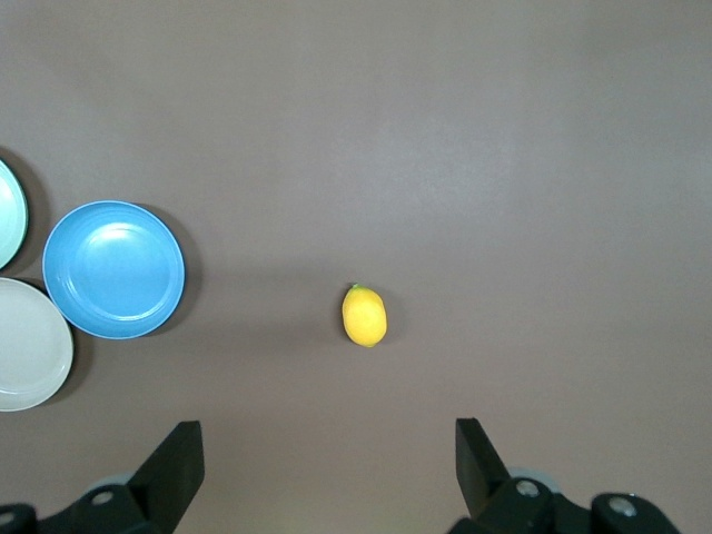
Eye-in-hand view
please estimate depth for the spot at pixel (177, 511)
(Unit: centimeters) -> 12.7 cm
depth from camera for the beige plate at (29, 345)
(Unit: centimeters) -> 62.3 cm
Judge whether the blue plate at (114, 269) lies more than 100 cm away from the camera. -> No
how far away is the spot at pixel (342, 181) from the camera in this shot
(Unit: centimeters) -> 61.3 cm
What's the depth to the lemon at (364, 316)? (Unit: centimeters) -> 57.5 cm
I need to know if the spot at pixel (116, 86) is closer than 130 cm to the camera. -> Yes
Quick check: how far is the beige plate at (29, 345) from the lemon at (364, 316)? (Unit: centimeters) -> 49.4 cm
What is the depth value of the spot at pixel (679, 160)? (Unit: centimeters) -> 61.5 cm
